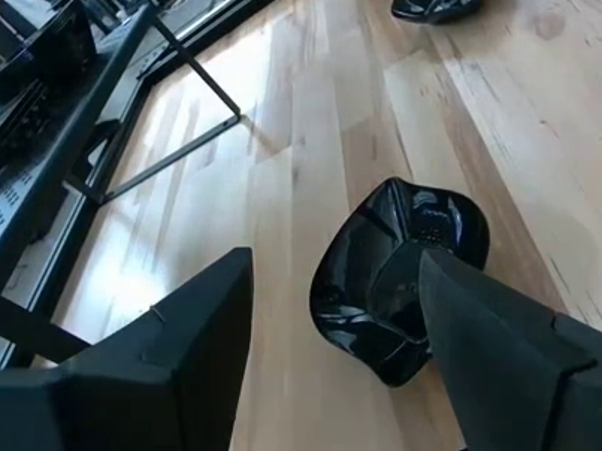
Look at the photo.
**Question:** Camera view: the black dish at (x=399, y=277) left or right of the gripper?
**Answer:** right

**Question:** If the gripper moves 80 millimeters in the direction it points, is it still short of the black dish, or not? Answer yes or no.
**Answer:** yes

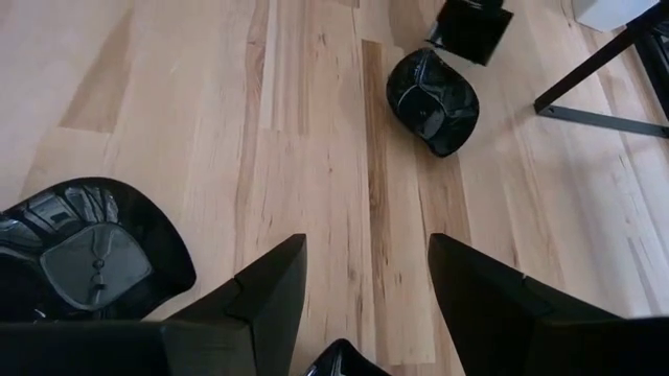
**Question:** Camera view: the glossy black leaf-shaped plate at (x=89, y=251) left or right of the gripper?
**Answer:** left

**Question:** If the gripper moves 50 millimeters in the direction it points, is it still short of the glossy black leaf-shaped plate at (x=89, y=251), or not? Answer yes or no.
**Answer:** yes

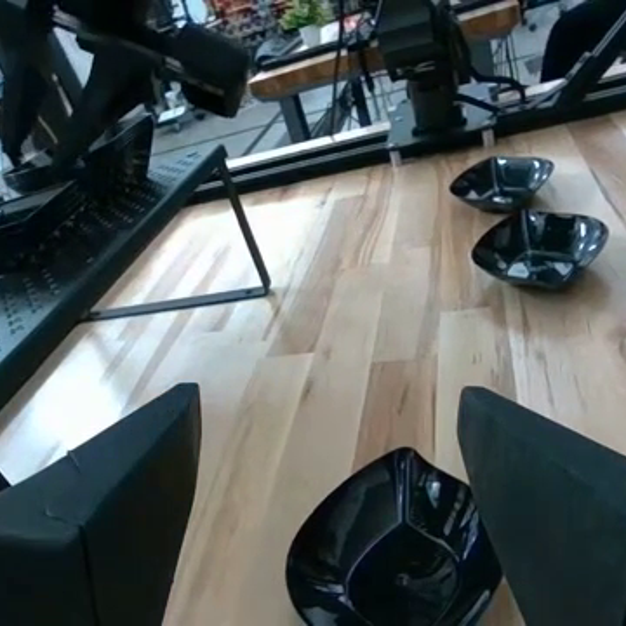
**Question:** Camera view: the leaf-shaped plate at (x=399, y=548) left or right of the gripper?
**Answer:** right

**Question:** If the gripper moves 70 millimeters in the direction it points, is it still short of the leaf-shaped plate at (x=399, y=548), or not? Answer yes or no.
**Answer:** yes

